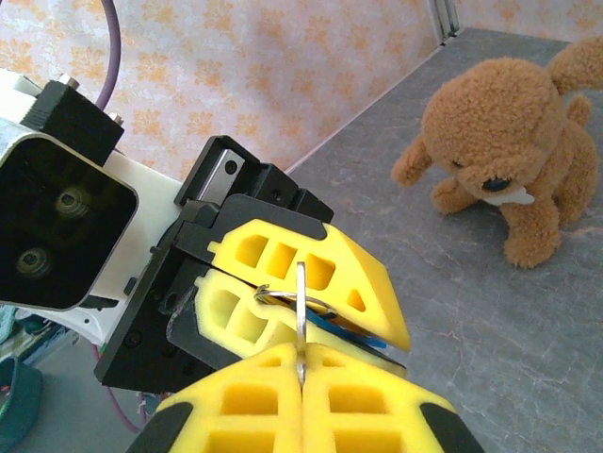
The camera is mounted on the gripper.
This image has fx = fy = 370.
distance camera the spot at (260, 242)
Use inches. A rough figure will do.
5
What's the depth of the brown teddy bear located at (504, 141) in this frame, in inches? A rough figure will do. Not visible? Then just say "n/a".
12
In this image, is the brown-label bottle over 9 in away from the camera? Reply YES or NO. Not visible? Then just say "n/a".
n/a
